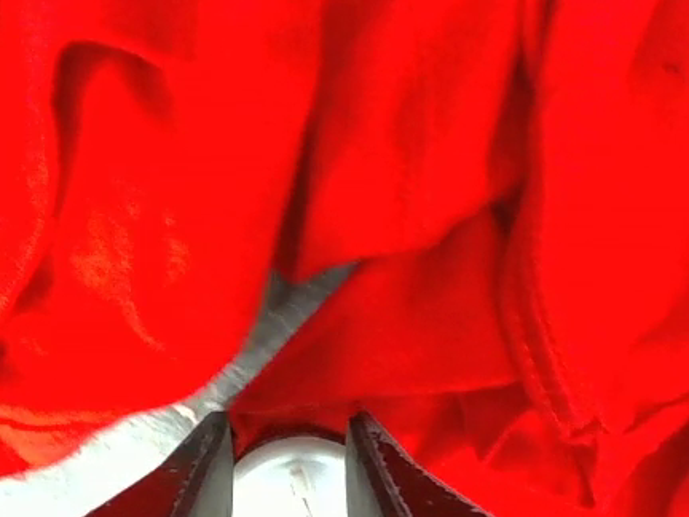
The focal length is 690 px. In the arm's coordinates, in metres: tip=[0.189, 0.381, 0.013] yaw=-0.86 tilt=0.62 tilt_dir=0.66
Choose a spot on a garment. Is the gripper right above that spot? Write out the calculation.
Garment: at (630, 160)
Where the gripper would land: (288, 424)
Offset right in the picture ≈ 0.058 m
Offset up in the picture ≈ 0.055 m
Picture right, in the arm's axes = (cos(yaw), sin(yaw)) = (cos(-0.86), sin(-0.86)) = (0.652, -0.758)
Picture up, in the arm's axes = (-sin(yaw), cos(yaw)) = (0.758, 0.652)
Move = offset right · picture right + offset up · picture up = 0.058 · (0.652, -0.758) + 0.055 · (0.758, 0.652) = (0.080, -0.008) m
Target = tip + move = (0.189, 0.381) + (0.080, -0.008) = (0.269, 0.373) m
Length of the move = √(0.080² + (-0.008)²) = 0.080 m
Lined up (within 0.02 m)? 0.080 ≥ 0.02, so no
